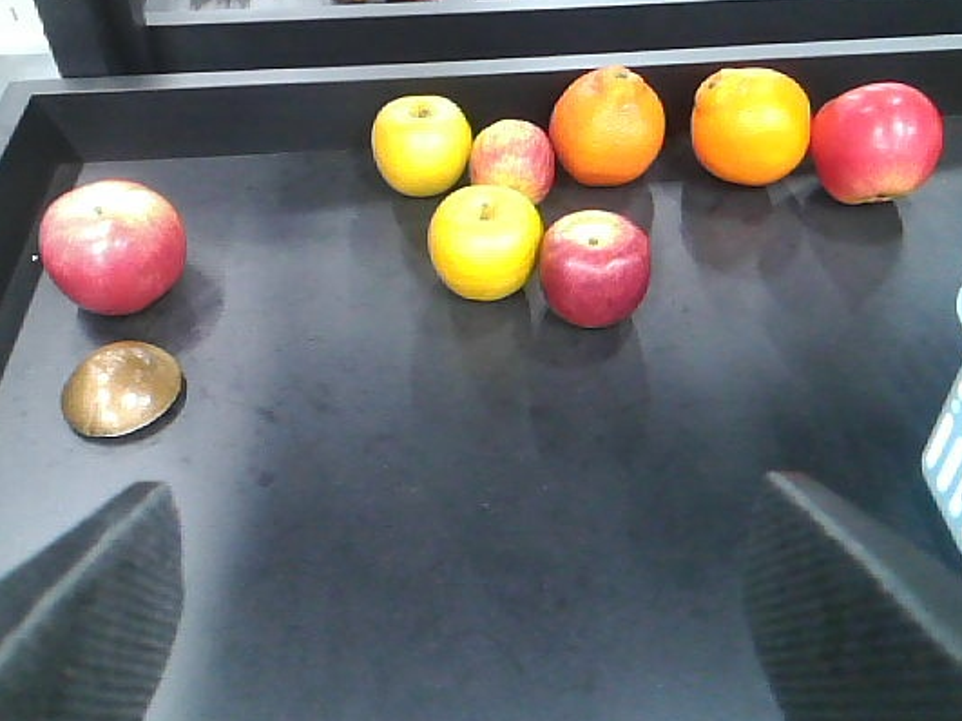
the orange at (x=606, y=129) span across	9.0 cm
